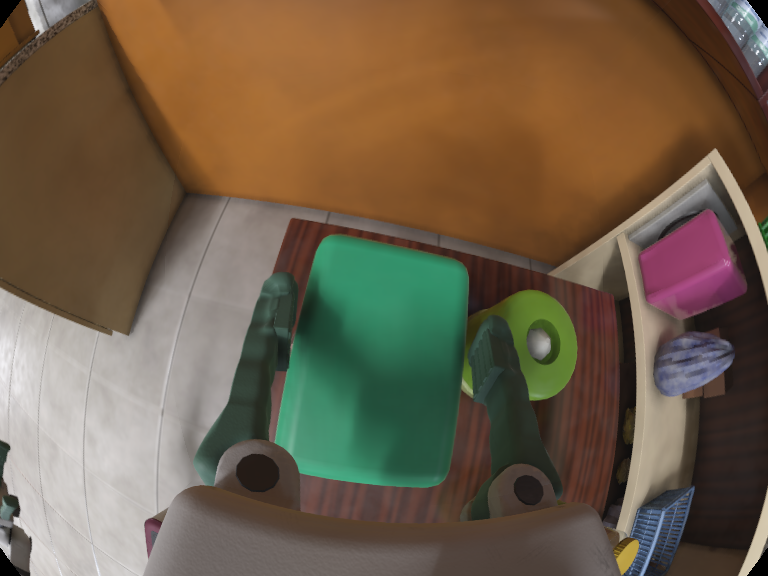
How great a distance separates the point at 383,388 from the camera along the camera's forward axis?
123mm

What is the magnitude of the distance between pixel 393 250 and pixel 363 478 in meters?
0.12

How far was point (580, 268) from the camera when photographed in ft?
2.41

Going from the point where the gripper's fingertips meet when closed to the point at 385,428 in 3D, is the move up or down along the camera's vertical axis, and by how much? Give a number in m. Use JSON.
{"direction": "down", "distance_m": 0.048}

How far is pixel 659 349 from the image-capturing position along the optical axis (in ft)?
1.32

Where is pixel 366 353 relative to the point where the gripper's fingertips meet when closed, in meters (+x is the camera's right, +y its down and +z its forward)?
(-0.011, 0.014, -0.008)

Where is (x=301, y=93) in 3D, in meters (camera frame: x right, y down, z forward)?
(-0.187, -0.441, 0.508)

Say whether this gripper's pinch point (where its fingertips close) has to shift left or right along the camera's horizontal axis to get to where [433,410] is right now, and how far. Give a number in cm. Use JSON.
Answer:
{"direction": "right", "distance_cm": 2.1}

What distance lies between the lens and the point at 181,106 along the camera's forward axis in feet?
1.66

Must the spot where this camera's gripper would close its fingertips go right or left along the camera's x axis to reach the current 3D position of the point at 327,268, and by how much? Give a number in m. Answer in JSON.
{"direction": "left", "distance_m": 0.031}

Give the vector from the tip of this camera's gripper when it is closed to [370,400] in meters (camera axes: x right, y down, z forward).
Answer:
(-0.009, 0.035, -0.015)

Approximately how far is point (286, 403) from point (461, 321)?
9.6cm

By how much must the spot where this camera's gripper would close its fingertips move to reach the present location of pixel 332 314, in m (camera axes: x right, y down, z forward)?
(-0.027, -0.003, -0.004)

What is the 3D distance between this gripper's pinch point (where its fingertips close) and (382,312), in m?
0.005

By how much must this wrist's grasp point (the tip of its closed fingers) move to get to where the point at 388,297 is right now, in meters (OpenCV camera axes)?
(0.000, -0.011, 0.003)

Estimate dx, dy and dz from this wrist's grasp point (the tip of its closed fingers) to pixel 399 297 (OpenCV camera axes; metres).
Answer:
(0.005, -0.011, 0.004)

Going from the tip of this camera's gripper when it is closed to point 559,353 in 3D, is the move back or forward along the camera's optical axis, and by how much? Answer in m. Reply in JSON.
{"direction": "forward", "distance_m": 0.110}

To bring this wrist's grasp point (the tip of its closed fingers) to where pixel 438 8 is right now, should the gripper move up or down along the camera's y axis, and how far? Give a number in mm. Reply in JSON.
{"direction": "up", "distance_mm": 495}

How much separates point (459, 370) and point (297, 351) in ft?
0.26

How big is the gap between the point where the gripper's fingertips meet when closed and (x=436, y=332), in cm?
2.4
